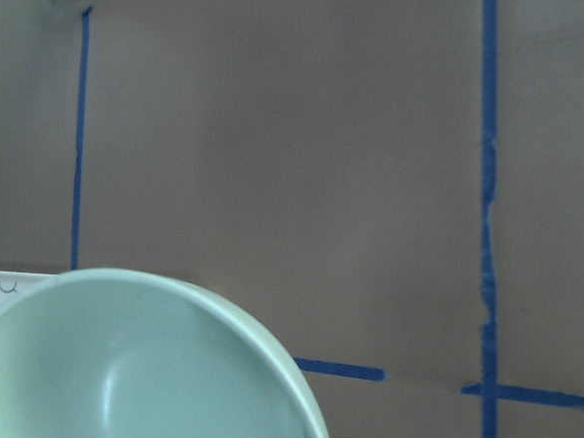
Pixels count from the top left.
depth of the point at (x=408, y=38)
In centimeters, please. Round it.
36 cm.
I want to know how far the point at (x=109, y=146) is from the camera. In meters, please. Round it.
0.47 m.
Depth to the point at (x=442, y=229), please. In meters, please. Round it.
0.34 m.
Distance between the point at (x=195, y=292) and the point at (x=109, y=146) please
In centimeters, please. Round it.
35 cm.
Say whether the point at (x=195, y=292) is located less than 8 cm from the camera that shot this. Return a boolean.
False
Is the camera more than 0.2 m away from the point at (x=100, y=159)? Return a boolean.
True
